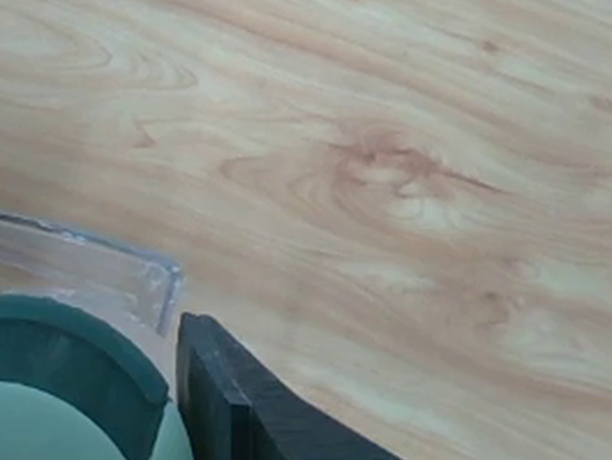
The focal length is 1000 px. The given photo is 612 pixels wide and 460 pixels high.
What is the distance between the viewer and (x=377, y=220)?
0.365m

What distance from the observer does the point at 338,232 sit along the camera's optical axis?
1.185ft

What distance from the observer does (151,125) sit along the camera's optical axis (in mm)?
351

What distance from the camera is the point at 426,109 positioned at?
37.3 centimetres

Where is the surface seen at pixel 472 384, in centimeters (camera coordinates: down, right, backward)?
(5.3, 5.4, -36.5)

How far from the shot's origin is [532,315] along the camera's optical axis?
14.67 inches

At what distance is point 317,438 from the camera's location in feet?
0.329

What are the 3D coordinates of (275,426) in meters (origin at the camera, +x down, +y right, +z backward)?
(0.019, -0.003, -0.101)

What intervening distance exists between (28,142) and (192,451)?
9.31 inches

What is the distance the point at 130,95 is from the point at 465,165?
0.121 meters

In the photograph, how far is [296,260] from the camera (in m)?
0.357

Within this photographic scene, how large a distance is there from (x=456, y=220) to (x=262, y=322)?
0.077 m

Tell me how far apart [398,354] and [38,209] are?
134mm

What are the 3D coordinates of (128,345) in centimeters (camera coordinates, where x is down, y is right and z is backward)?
(1.5, -2.3, -12.5)

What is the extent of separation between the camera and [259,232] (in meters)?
0.355

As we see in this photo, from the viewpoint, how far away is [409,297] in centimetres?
36.4
